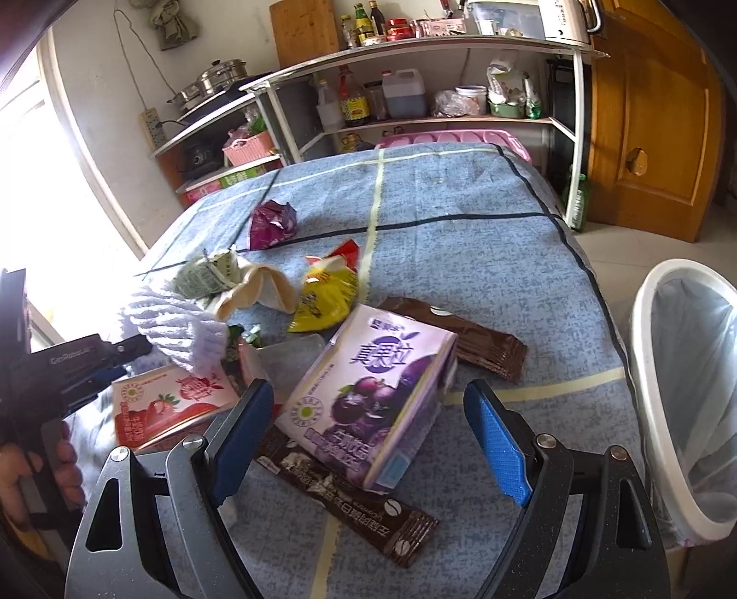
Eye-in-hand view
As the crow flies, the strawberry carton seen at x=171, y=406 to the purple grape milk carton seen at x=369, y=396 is 101 millimetres.
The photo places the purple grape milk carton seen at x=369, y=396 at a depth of 100 millimetres.
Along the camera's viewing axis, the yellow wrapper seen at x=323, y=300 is 168 millimetres out.
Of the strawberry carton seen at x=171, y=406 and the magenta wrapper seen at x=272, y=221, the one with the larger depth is the magenta wrapper.
